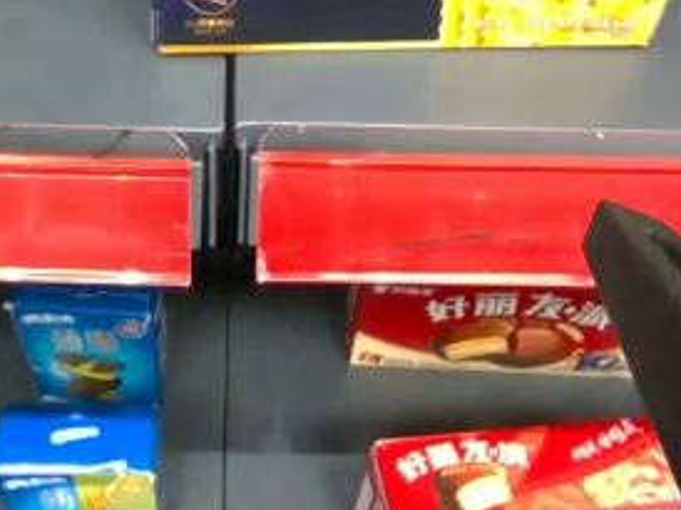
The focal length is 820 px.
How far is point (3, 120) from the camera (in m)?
0.248
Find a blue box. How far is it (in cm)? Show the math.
Pixel: (90, 327)
Edges: (23, 344), (162, 344)
Size in the image = 162 - 23 = 139 px
Actual size ~ 10.3 cm
Distance = focal length * actual size / size in the image = 820 * 10.3 / 139 = 60.8 cm
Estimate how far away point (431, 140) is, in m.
0.250
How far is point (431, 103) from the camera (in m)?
0.254
